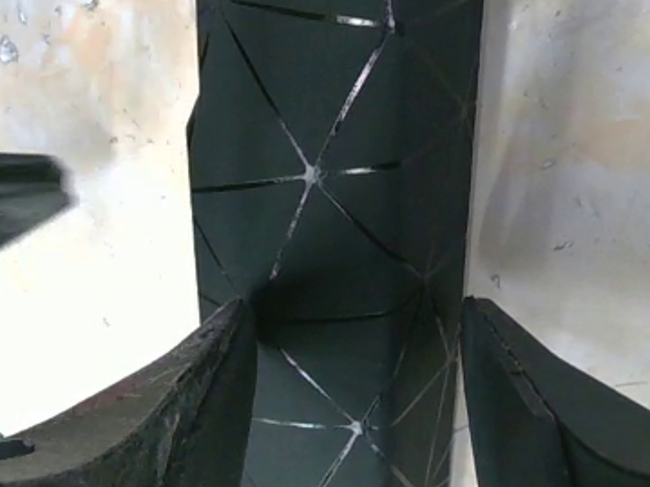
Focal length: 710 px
Q1. Next: the spot at (120, 196) or the spot at (560, 317), which is closer to the camera? Tell me briefly.
A1. The spot at (560, 317), by the look of it.

Q2. i need the depth for the spot at (187, 0)
Answer in a sentence.
A2. I'd say 177 millimeters.

Q3. How do the spot at (37, 294) and the spot at (254, 379) compare, which is closer to the camera? Answer in a sentence.
A3. The nearer one is the spot at (254, 379).

Q4. Distance between the spot at (560, 317) and the spot at (545, 58) please
Answer in a sentence.
A4. It's about 55 millimeters.

Q5. What's the range from the camera to the spot at (384, 330)? Answer in a sentence.
A5. The depth is 136 millimeters.

Q6. Find the real distance, not the image one, between the spot at (120, 196) and the spot at (187, 0). Tell me briefly.
A6. Roughly 65 millimeters in a straight line.

Q7. At what distance from the camera does the spot at (545, 58) appear? Tell me briefly.
A7. Looks like 133 millimeters.

